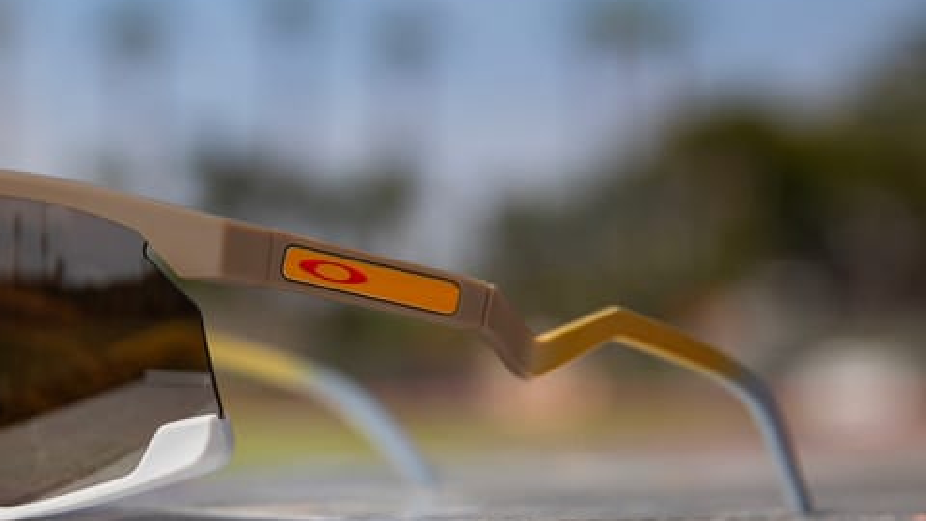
[INFO] the orange logo plate near (371, 280) tip-to-tip length: 0.028 m
